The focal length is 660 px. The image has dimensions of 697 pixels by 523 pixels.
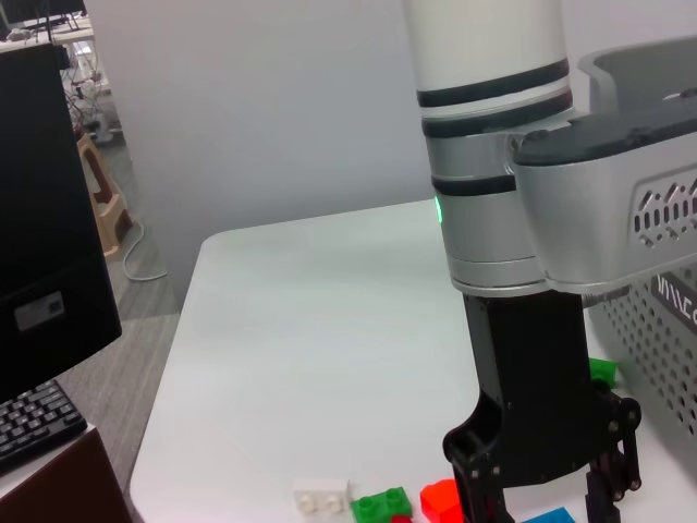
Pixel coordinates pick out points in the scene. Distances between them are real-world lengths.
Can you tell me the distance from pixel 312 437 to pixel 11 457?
1.487ft

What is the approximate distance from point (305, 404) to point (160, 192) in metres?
0.420

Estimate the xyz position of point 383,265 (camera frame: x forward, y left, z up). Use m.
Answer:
(0.617, -0.027, 0.000)

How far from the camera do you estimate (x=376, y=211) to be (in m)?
0.726

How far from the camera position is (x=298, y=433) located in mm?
438

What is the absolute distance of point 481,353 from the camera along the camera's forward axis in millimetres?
259

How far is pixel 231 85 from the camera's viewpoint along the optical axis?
0.714 metres

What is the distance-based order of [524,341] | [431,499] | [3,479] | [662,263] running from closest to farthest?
[662,263] < [524,341] < [431,499] < [3,479]

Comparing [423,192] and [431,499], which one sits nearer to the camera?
[431,499]

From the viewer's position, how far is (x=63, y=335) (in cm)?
74.2

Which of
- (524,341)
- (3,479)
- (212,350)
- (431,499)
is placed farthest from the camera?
(3,479)

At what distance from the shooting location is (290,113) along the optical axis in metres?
0.727

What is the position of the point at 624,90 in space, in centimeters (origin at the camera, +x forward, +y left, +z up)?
(44.4, -18.0, 11.6)

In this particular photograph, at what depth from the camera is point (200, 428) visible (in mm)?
456

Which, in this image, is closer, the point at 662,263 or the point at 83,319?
the point at 662,263

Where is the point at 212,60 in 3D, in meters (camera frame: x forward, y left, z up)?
(0.700, 0.150, 0.217)

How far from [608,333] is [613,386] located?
0.037 meters

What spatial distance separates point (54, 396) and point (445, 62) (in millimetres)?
756

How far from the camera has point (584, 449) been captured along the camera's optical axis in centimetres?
26.9

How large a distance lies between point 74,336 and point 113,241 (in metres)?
1.851

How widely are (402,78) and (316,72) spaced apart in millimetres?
91

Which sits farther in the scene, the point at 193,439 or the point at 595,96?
the point at 193,439

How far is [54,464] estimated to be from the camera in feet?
2.417
